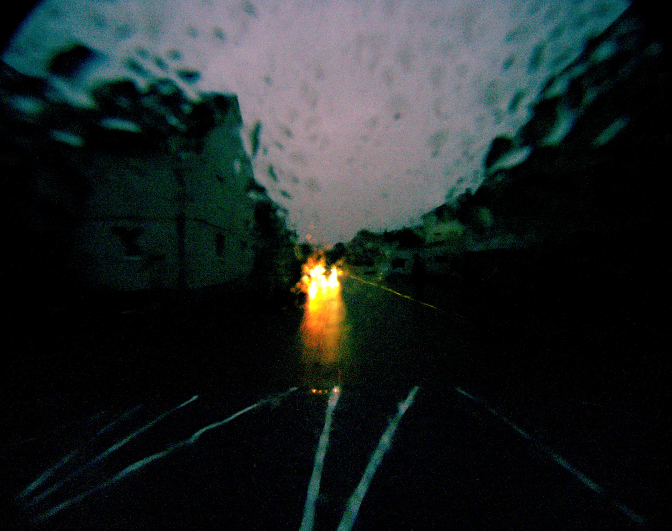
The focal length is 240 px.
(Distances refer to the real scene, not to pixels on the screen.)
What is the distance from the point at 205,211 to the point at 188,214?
1012 mm

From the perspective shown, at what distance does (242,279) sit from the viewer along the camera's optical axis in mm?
14405

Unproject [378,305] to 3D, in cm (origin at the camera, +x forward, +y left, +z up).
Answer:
(977, -169, -155)

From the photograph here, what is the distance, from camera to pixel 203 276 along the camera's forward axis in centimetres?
969

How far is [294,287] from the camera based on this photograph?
10.2 meters

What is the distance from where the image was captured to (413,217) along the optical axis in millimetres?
66579

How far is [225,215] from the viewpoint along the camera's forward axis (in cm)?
1190

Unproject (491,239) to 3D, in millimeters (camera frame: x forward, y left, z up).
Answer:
(13257, -8679, 1593)

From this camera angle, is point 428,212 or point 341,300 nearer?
point 341,300

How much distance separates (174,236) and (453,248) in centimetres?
2028

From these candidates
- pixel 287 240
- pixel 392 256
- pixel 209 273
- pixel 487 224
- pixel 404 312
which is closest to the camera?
pixel 404 312

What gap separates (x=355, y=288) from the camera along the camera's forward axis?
689 inches

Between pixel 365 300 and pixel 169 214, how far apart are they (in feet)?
28.9

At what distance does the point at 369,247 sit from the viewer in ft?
200

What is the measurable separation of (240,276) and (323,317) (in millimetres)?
8237

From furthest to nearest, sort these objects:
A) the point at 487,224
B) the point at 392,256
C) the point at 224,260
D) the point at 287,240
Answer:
1. the point at 287,240
2. the point at 392,256
3. the point at 487,224
4. the point at 224,260

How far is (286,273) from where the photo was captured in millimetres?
10512

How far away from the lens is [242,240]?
14.2 metres

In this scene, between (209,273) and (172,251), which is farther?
(209,273)

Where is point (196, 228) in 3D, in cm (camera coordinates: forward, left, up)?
(926, 551, 154)

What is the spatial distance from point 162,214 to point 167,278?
241cm

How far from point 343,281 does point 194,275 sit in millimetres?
17711

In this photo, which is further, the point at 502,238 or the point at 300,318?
the point at 502,238
